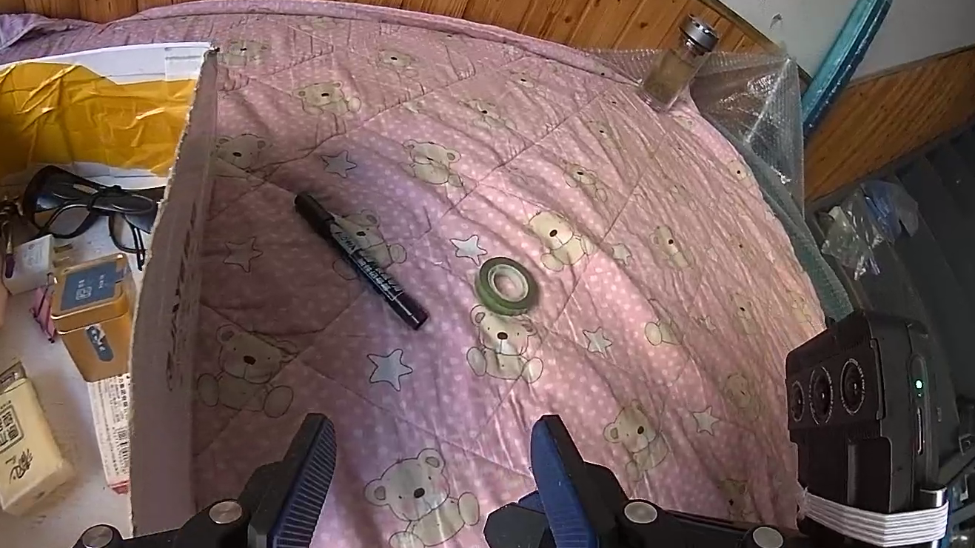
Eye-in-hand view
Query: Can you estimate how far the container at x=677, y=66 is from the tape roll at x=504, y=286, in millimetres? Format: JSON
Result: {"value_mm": 588}
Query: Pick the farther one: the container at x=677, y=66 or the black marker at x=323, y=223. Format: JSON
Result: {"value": "container"}
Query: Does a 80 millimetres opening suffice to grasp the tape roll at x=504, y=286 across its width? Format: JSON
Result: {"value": true}
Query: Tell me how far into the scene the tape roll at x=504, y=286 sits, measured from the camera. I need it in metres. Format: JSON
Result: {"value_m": 0.35}
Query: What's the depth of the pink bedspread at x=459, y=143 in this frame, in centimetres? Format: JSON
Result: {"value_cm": 42}
